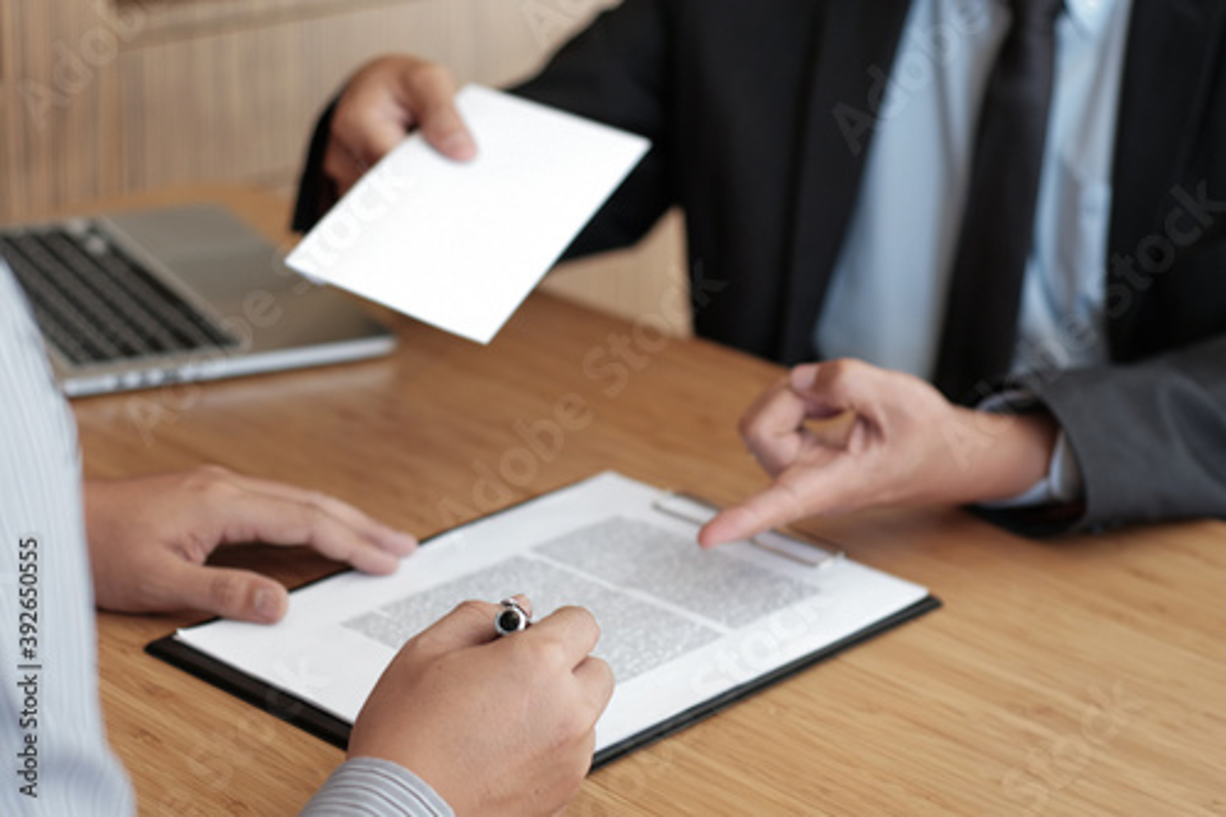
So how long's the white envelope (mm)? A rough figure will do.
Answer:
Around 179 millimetres, longest side.
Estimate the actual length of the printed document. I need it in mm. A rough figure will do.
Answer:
I make the printed document about 344 millimetres.
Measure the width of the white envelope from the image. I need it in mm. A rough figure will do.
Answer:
100 millimetres
